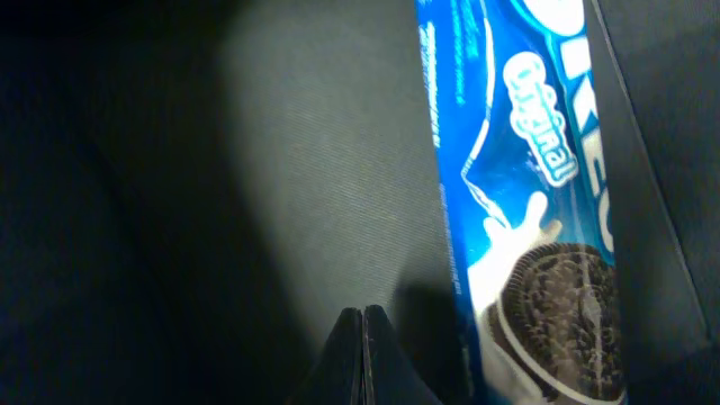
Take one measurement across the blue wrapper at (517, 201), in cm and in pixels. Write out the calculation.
True span ≈ 4.0 cm
Edge pixels: (447, 211), (607, 190)
Span in pixels = √((607 − 447)² + (211 − 190)²) = 161 px
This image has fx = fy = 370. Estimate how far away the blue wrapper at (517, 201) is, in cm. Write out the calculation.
Depth = focal length × true span / span in pixels = 370 × 4.0 / 161 = 9.2 cm
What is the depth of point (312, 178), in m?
0.124
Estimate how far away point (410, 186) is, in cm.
12.8
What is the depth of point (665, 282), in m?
0.143
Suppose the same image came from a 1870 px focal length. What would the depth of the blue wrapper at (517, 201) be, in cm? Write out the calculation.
Depth = focal length × true span / span in pixels = 1870 × 4.0 / 161 = 46.5 cm
